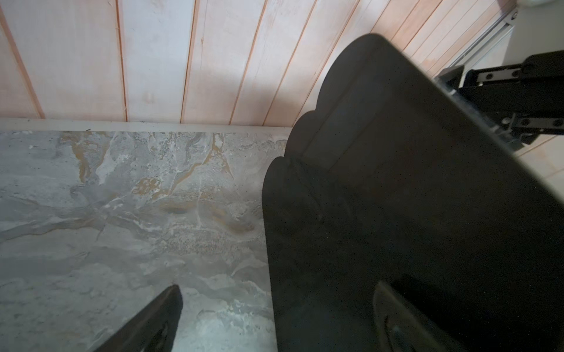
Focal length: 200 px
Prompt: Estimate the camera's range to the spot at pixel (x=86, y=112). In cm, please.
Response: 21.9

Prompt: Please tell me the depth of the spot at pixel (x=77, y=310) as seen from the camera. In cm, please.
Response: 12.9

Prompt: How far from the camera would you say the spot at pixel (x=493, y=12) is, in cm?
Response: 45.3

